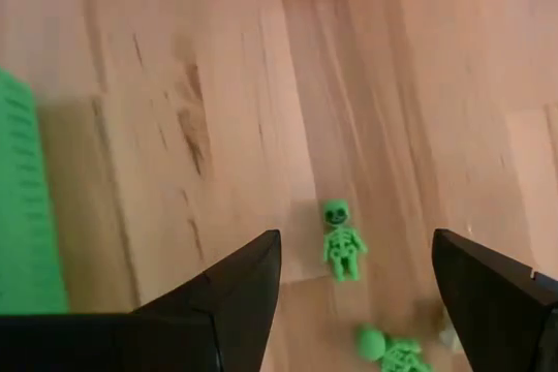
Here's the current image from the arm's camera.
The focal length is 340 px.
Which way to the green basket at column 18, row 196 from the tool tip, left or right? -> Left
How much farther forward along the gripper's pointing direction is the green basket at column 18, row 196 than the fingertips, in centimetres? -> 3 centimetres
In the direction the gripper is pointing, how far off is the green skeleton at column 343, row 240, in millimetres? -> 26 millimetres
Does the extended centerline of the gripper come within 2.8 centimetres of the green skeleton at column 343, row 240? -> Yep
